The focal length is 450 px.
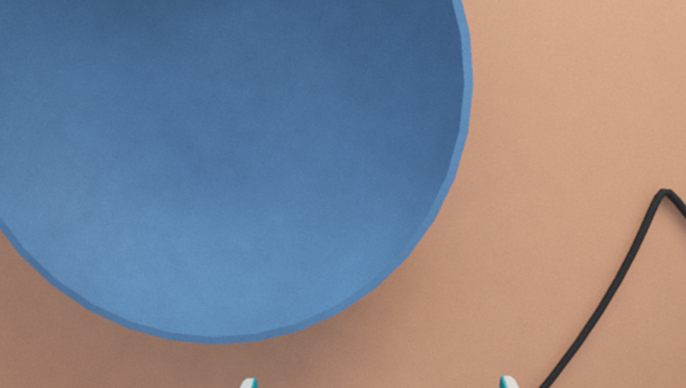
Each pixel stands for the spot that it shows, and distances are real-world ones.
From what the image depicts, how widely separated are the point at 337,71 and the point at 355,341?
120 millimetres

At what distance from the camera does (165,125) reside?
20.0 cm

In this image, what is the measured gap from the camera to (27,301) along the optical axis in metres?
0.220

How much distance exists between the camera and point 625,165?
185 mm

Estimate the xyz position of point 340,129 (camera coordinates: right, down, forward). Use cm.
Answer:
(-0.1, -2.7, 19.1)

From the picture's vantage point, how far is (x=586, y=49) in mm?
182

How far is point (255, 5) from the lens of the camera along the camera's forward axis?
19.0 centimetres

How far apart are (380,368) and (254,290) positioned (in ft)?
0.231

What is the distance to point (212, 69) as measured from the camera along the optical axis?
19.5cm

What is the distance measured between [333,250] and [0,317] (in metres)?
0.168

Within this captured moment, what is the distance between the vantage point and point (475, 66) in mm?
187

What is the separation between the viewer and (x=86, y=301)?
0.169 m

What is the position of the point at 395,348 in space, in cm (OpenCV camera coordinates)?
(2.4, 7.0, 20.3)

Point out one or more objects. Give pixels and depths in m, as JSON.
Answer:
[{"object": "bowl", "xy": [210, 127], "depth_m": 0.198}]

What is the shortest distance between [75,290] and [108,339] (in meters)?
0.059
